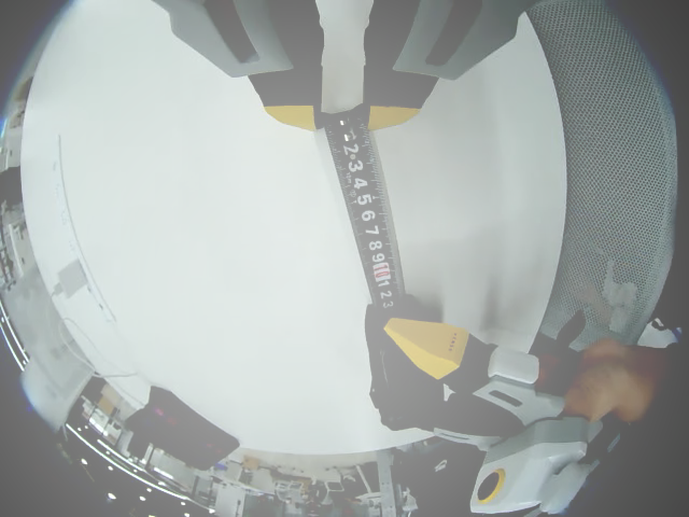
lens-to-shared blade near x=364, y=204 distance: 11.8 centimeters
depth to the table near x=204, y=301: 16.3 centimeters
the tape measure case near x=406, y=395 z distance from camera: 12.6 centimeters
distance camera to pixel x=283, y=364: 19.7 centimeters
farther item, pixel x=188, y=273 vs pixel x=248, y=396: pixel x=248, y=396
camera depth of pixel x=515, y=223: 15.2 centimeters
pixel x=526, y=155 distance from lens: 13.1 centimeters
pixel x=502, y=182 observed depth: 13.9 centimeters
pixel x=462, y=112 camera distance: 12.1 centimeters
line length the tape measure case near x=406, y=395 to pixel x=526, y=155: 20.6 centimeters
